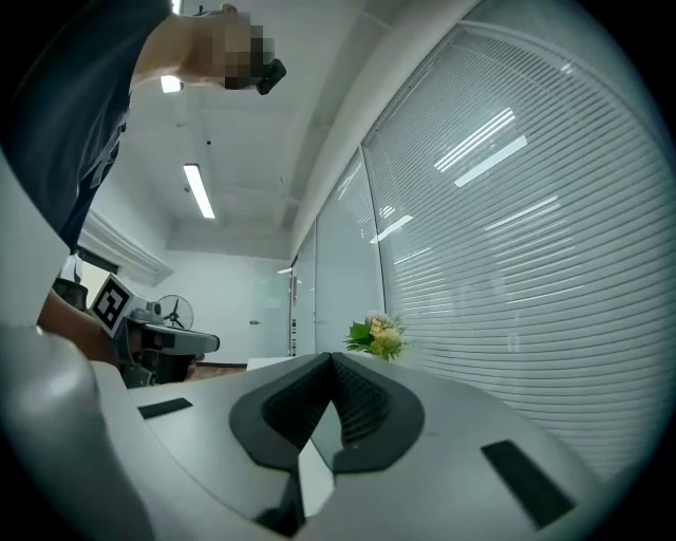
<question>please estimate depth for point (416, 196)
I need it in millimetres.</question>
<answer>618 mm.</answer>
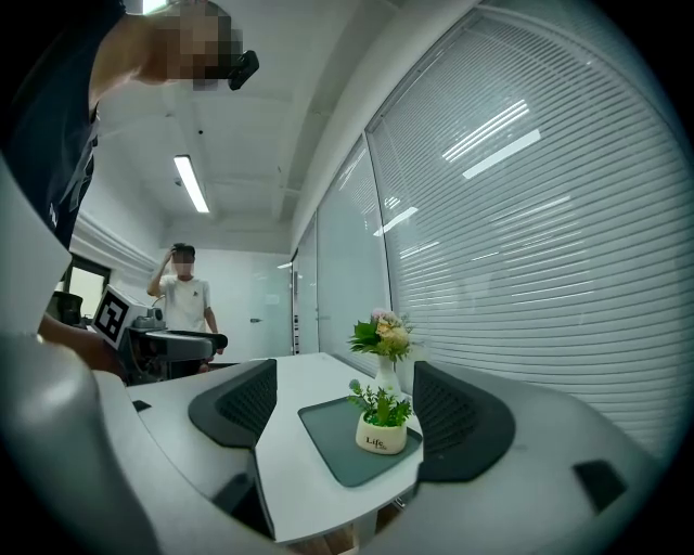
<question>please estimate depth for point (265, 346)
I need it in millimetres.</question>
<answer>2867 mm.</answer>
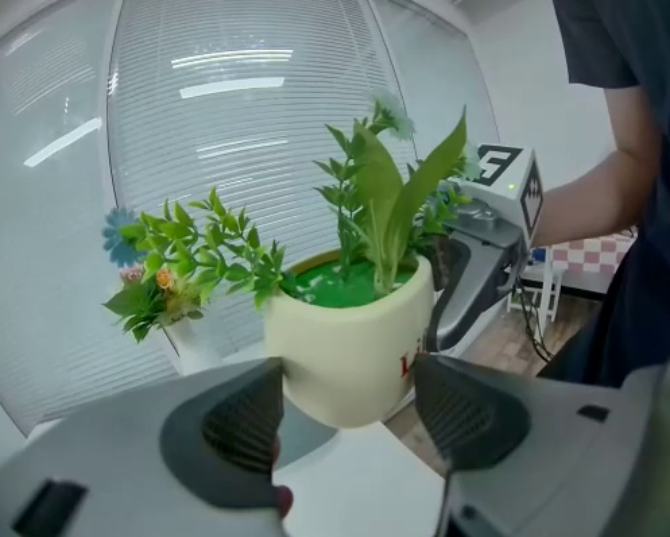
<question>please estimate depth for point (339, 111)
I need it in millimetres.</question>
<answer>618 mm.</answer>
